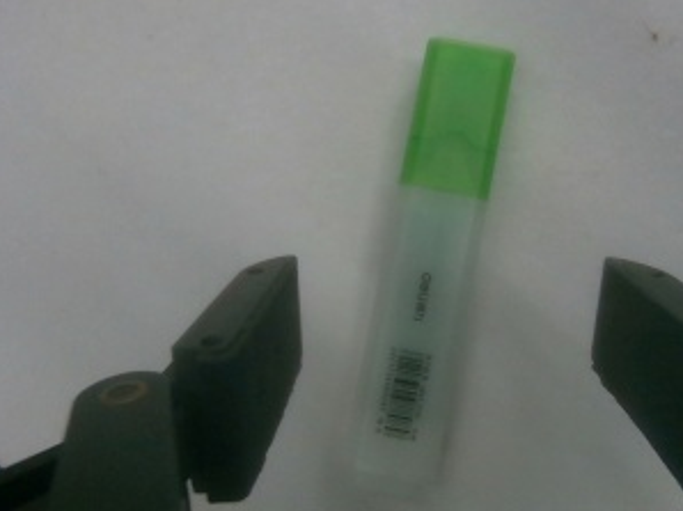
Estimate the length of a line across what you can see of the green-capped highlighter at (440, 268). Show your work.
Physical size ~ 2.2 cm
Endpoints: (388, 259), (469, 274)
Size in the image = sqrt((469 - 388)**2 + (274 - 259)**2) = 82 px
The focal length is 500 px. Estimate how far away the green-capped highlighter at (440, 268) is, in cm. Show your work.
Distance = focal length * physical size / size in the image = 500 * 2.2 / 82 = 13.4 cm
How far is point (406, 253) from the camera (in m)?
0.13
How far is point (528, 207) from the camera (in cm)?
14.7
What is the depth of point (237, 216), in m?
0.15
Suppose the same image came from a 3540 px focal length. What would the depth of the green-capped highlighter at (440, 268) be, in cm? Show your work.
Distance = focal length * physical size / size in the image = 3540 * 2.2 / 82 = 95.0 cm
